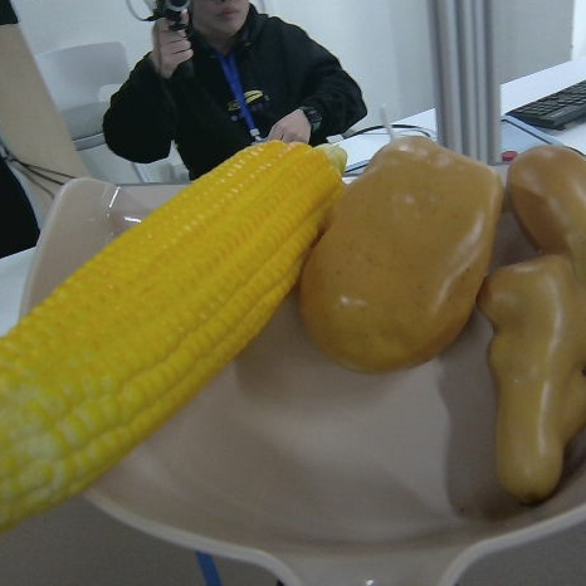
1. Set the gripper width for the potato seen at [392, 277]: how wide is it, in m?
0.052 metres
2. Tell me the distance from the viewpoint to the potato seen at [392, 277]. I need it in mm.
Its depth is about 185 millimetres.
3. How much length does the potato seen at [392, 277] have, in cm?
Estimated 8.0 centimetres.
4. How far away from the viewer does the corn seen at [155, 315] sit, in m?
Approximately 0.160 metres.
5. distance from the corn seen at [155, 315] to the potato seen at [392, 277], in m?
It comes to 0.073 metres.
